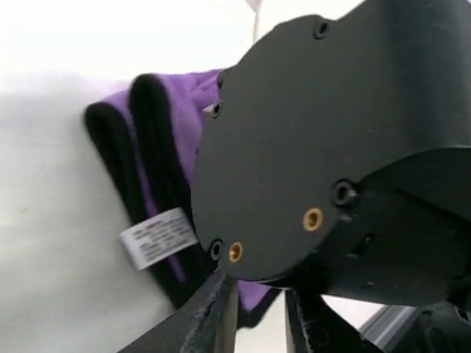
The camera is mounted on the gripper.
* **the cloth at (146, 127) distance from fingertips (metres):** 0.136
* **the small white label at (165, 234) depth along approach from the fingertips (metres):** 0.071
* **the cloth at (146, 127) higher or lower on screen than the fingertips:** higher
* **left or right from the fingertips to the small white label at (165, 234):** left
